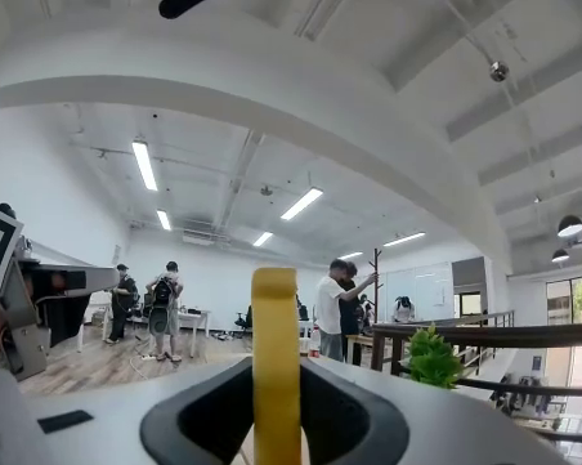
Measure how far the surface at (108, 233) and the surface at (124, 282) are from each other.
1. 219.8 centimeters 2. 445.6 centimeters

1

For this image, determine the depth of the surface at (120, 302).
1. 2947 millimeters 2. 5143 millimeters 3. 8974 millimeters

1

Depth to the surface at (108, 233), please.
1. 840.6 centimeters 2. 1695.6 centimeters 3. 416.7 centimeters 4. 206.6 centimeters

3

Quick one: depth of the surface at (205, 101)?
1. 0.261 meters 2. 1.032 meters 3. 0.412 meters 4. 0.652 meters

2

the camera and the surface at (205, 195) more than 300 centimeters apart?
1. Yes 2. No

1

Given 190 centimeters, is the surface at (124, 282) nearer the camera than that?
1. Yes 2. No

2

